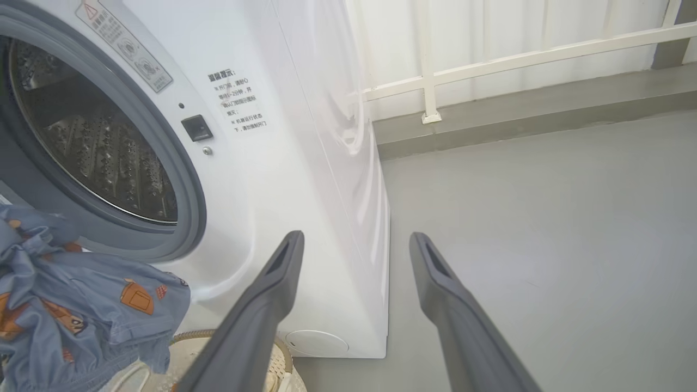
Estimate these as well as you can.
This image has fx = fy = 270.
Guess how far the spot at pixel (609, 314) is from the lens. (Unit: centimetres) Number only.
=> 44.1
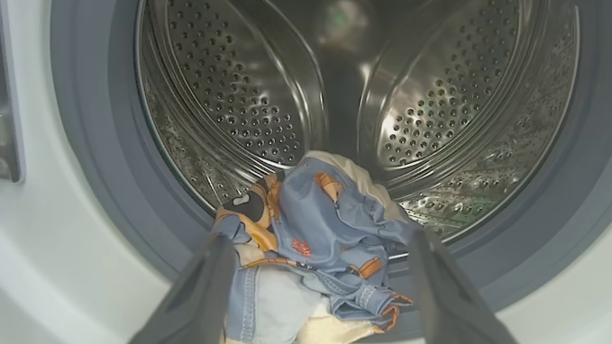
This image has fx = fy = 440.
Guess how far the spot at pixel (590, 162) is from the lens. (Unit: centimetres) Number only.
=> 26.1
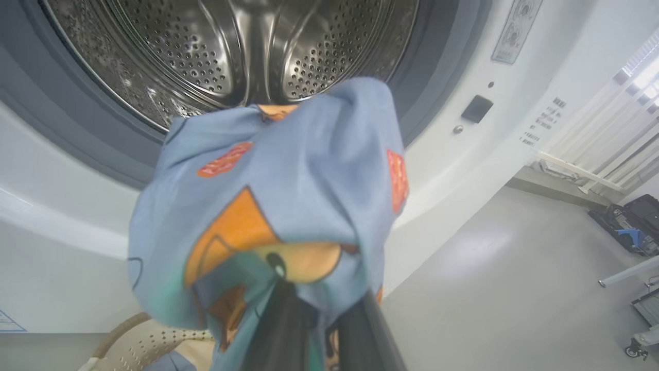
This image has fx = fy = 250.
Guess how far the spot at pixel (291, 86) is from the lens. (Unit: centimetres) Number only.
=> 53.2
